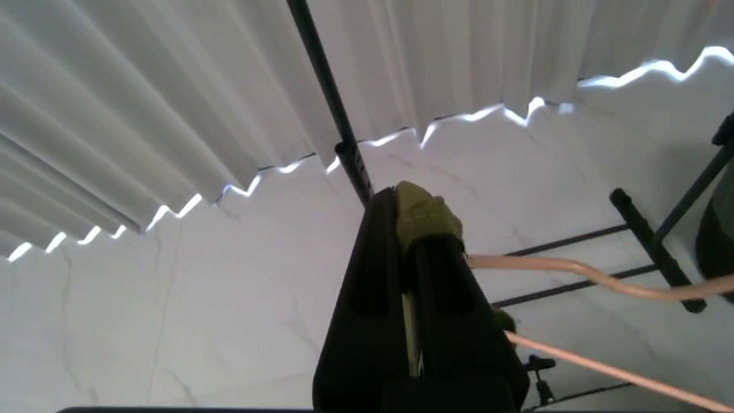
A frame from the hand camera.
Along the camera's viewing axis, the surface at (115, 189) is 1504 millimeters out.
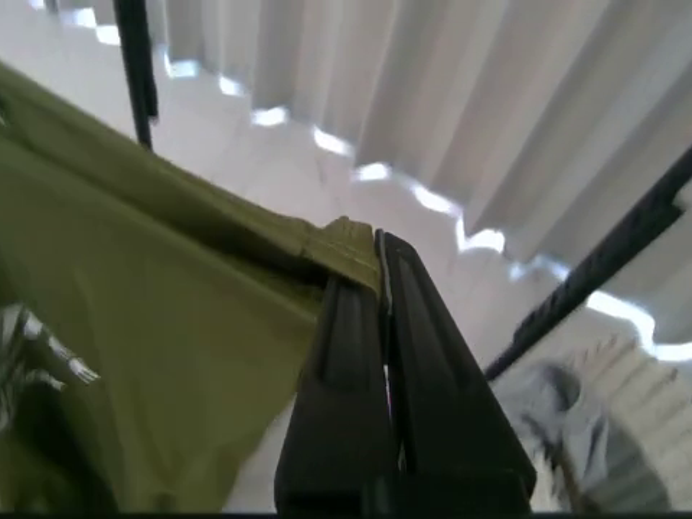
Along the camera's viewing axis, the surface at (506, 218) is 1370 millimeters out.
